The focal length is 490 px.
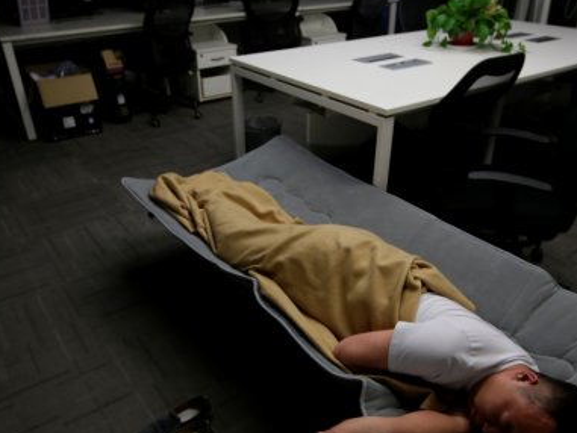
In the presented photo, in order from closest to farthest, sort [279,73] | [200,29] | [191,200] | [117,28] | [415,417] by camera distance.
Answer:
[415,417] < [191,200] < [279,73] < [117,28] < [200,29]

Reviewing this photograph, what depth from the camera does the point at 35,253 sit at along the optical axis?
95.3 inches

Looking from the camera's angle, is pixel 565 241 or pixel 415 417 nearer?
pixel 415 417

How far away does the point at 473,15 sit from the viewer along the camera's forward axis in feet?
9.53

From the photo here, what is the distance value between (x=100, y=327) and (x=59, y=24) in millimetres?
2933

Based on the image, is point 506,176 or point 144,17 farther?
point 144,17

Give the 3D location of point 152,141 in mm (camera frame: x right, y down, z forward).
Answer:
(-1032, -563, 3763)

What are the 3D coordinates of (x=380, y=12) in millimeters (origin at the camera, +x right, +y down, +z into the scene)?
(862, -1890, 4695)

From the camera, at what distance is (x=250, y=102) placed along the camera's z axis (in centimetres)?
465

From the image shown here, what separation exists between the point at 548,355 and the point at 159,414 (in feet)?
3.95

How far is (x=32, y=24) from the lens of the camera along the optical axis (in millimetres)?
3833

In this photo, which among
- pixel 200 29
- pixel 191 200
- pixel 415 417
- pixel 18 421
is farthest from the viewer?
pixel 200 29

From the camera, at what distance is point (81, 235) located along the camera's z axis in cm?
256

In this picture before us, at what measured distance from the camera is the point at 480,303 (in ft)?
5.05

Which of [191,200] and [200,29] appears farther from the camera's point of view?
[200,29]

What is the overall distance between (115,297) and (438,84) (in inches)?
68.2

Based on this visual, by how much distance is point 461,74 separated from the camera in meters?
2.45

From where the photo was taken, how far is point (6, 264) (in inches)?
92.0

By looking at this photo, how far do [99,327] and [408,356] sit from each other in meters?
1.29

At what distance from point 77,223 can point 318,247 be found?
5.58 ft

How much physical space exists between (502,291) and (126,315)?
56.0 inches

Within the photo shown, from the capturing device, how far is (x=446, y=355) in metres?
1.15

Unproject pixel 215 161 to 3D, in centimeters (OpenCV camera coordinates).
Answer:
(-50, -37, 340)
